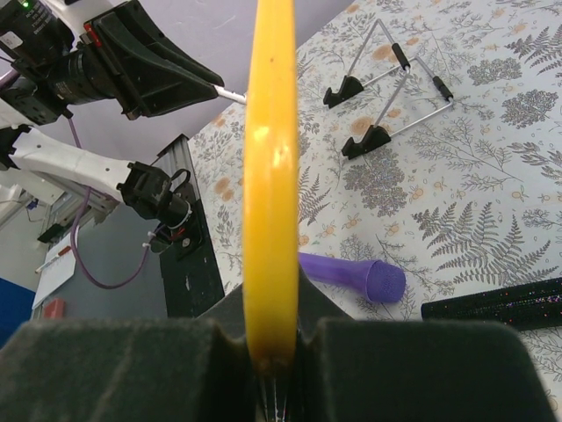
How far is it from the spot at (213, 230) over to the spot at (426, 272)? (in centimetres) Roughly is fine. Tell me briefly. Estimated: 39 centimetres.
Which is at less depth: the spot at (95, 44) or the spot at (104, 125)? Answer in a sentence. The spot at (95, 44) is nearer.
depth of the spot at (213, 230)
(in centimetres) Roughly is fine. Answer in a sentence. It's 65 centimetres away.
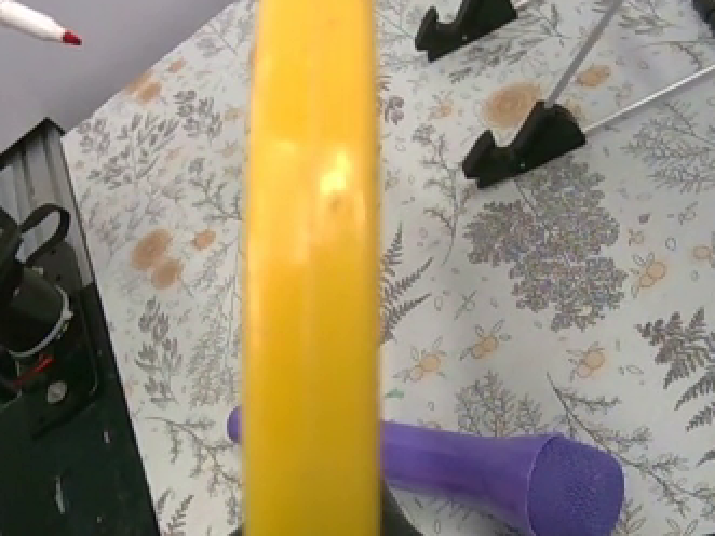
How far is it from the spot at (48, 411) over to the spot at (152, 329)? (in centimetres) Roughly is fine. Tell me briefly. Estimated: 10 centimetres.
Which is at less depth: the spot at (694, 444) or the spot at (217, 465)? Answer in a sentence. The spot at (694, 444) is nearer.
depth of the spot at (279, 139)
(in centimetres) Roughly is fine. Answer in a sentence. It's 6 centimetres away.
